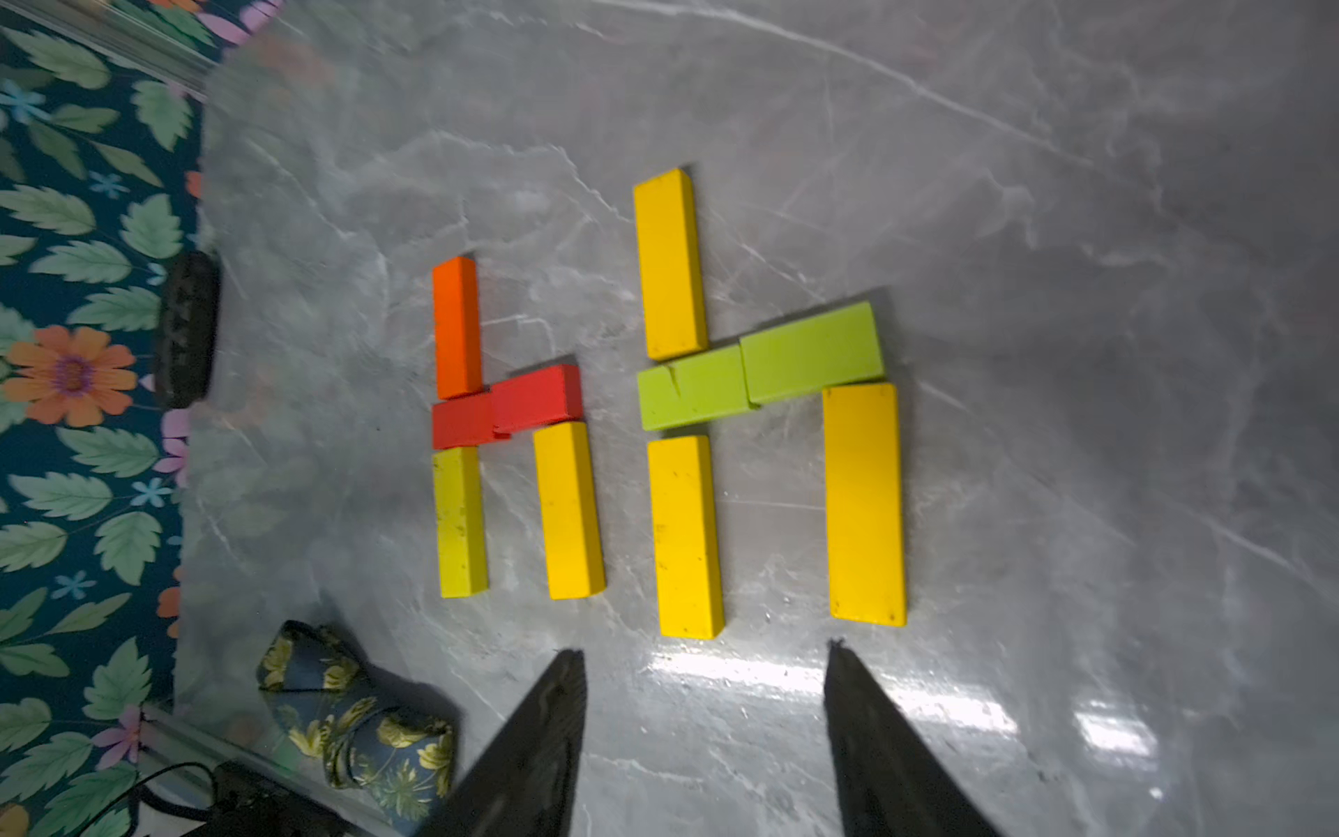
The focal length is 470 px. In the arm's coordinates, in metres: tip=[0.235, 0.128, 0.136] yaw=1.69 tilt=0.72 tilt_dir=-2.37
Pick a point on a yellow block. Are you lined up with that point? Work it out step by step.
Yellow block: at (867, 577)
Going straight down, the gripper lands at: (823, 561)
Error right in the picture ~ 0.018 m
Error up in the picture ~ -0.004 m
Picture right, in the arm's axes = (cos(yaw), sin(yaw)) = (cos(1.69), sin(1.69)) = (-0.119, 0.993)
Picture up, in the arm's axes = (-sin(yaw), cos(yaw)) = (-0.993, -0.119)
Move = error right * picture right + error up * picture up = 0.018 * (-0.119, 0.993) + (-0.004) * (-0.993, -0.119) = (0.002, 0.018) m
Target = tip + move = (0.235, 0.128) + (0.002, 0.018) = (0.237, 0.146) m
Length of the move = sqrt(0.002**2 + 0.018**2) = 0.018 m
Lined up (within 0.02 m)? 0.018 < 0.02, so yes
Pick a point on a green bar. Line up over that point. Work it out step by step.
Green bar: at (820, 353)
Going straight down, the gripper lands at: (823, 561)
Error right in the picture ~ 0.001 m
Error up in the picture ~ 0.082 m
Picture right, in the arm's axes = (cos(yaw), sin(yaw)) = (cos(1.69), sin(1.69)) = (-0.119, 0.993)
Picture up, in the arm's axes = (-sin(yaw), cos(yaw)) = (-0.993, -0.119)
Move = error right * picture right + error up * picture up = 0.001 * (-0.119, 0.993) + 0.082 * (-0.993, -0.119) = (-0.082, -0.009) m
Target = tip + move = (0.235, 0.128) + (-0.082, -0.009) = (0.153, 0.119) m
Length of the move = sqrt((-0.082)**2 + (-0.009)**2) = 0.082 m
Already lined up (within 0.02 m)? 0.082 >= 0.02, so no
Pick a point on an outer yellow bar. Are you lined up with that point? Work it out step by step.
Outer yellow bar: at (565, 480)
Going straight down, the gripper lands at: (823, 561)
Error right in the picture ~ -0.141 m
Error up in the picture ~ 0.027 m
Picture right, in the arm's axes = (cos(yaw), sin(yaw)) = (cos(1.69), sin(1.69)) = (-0.119, 0.993)
Picture up, in the arm's axes = (-sin(yaw), cos(yaw)) = (-0.993, -0.119)
Move = error right * picture right + error up * picture up = -0.141 * (-0.119, 0.993) + 0.027 * (-0.993, -0.119) = (-0.010, -0.143) m
Target = tip + move = (0.235, 0.128) + (-0.010, -0.143) = (0.225, -0.015) m
Length of the move = sqrt((-0.010)**2 + (-0.143)**2) = 0.143 m
Lined up (within 0.02 m)? 0.143 >= 0.02, so no
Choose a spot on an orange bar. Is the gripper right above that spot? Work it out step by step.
Orange bar: at (453, 277)
Going straight down, the gripper lands at: (823, 561)
Error right in the picture ~ -0.242 m
Error up in the picture ~ 0.153 m
Picture right, in the arm's axes = (cos(yaw), sin(yaw)) = (cos(1.69), sin(1.69)) = (-0.119, 0.993)
Picture up, in the arm's axes = (-sin(yaw), cos(yaw)) = (-0.993, -0.119)
Move = error right * picture right + error up * picture up = -0.242 * (-0.119, 0.993) + 0.153 * (-0.993, -0.119) = (-0.123, -0.259) m
Target = tip + move = (0.235, 0.128) + (-0.123, -0.259) = (0.112, -0.131) m
Length of the move = sqrt((-0.123)**2 + (-0.259)**2) = 0.287 m
Lined up (within 0.02 m)? 0.287 >= 0.02, so no
